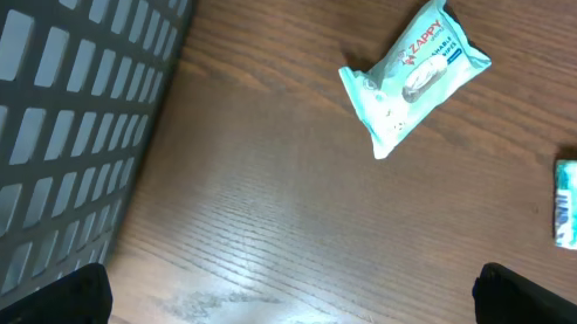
Give me the direct distance from the spot at [192, 221] to the spot at [493, 64]. (Unit: centimeters) Roughly is fine. Answer: 31 cm
How far are the spot at [81, 60] and the spot at [457, 160] from each other? (Unit: centimeters) Roughly is fine. Answer: 30 cm
Estimate how far from the lens the spot at [457, 160] is. (Unit: centimeters) Roughly is fine. Answer: 34 cm
Now find how far the spot at [557, 208] is from the spot at [488, 22]. (Unit: centimeters) Roughly is fine. Answer: 17 cm
Report the depth value at the spot at [493, 64]. (Unit: centimeters) Roughly is fine. Answer: 33 cm
the depth at the spot at [81, 60]? (Unit: centimeters) Roughly is fine. Answer: 19 cm
Let me know the depth of the spot at [557, 208]. (Unit: centimeters) Roughly is fine. Answer: 32 cm
